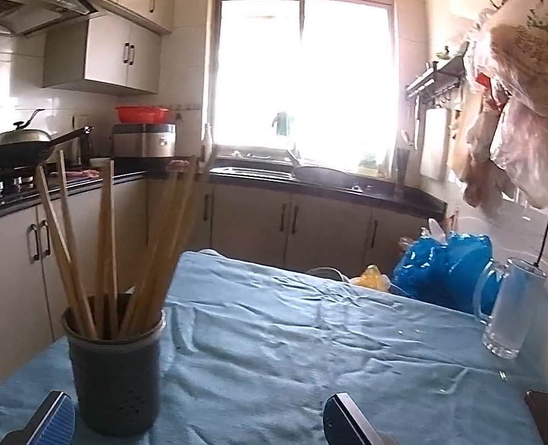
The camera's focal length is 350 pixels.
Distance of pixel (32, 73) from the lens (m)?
1.351 meters
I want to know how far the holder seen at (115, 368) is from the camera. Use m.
0.209 meters
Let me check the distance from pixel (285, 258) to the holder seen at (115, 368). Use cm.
143.9 centimeters
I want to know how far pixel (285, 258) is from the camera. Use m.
1.636 meters
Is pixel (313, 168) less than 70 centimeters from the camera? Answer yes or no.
No
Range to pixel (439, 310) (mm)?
600 millimeters
